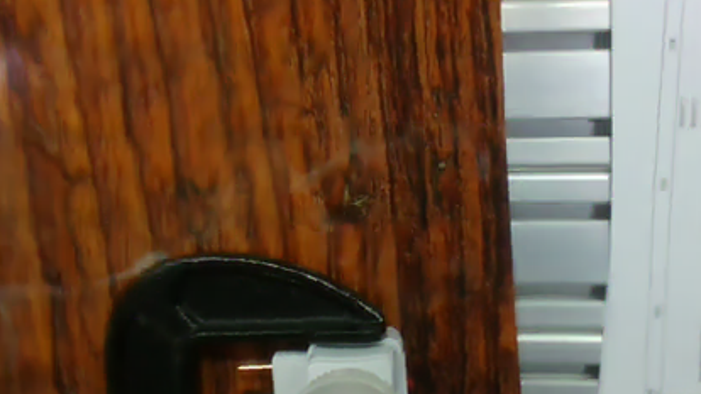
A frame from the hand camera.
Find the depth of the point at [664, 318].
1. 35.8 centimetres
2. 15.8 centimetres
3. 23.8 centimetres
1
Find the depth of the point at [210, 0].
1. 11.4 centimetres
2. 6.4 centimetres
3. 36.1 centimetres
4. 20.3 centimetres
3
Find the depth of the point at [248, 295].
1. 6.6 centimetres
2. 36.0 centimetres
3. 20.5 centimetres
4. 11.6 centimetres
2
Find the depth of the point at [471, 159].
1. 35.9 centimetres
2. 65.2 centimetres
1
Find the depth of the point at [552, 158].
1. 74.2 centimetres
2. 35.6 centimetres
2
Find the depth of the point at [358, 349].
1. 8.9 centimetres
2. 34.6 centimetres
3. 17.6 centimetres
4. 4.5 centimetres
2
